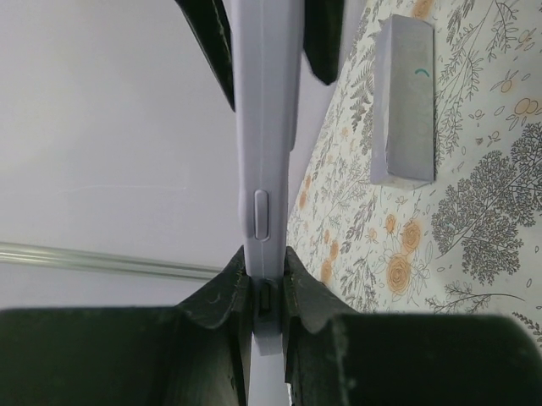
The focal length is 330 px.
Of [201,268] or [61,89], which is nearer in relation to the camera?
[61,89]

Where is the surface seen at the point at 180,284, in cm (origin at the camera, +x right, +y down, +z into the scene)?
(-21.5, 18.5, 77.6)

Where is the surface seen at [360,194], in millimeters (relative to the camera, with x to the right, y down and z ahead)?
(116, -16, 435)

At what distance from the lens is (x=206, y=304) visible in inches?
3.06

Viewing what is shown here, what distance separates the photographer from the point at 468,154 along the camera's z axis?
10.39 inches

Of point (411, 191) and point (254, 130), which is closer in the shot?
point (254, 130)

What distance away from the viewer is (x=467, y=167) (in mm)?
263

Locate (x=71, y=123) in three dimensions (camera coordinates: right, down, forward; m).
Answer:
(-0.351, -0.144, 0.572)

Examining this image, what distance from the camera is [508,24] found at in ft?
0.804

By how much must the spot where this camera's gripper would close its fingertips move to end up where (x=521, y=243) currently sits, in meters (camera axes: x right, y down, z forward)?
(0.162, 0.005, 0.061)

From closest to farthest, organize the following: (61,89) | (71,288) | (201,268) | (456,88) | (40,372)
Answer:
(40,372)
(456,88)
(61,89)
(71,288)
(201,268)

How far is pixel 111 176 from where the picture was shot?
0.640 meters

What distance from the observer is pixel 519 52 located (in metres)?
0.232

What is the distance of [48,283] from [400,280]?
707 mm

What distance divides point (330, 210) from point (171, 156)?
322mm

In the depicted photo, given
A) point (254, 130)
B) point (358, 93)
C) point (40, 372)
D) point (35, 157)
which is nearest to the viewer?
point (40, 372)

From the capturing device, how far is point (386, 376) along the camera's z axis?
0.030 m

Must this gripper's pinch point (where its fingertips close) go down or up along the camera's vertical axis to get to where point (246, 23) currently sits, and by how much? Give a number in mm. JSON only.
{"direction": "up", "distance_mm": 53}

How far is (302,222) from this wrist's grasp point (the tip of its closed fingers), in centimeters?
50.9

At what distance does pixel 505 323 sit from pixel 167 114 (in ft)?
2.019

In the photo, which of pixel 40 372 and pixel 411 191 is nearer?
pixel 40 372

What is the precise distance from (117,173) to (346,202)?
44.4cm

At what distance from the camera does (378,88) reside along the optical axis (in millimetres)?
331

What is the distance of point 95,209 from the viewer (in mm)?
679

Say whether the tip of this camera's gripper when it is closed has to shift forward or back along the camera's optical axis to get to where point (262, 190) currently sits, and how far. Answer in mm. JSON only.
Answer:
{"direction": "back", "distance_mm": 67}

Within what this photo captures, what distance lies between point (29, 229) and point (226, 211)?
41.6cm

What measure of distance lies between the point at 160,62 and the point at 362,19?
1.079 ft
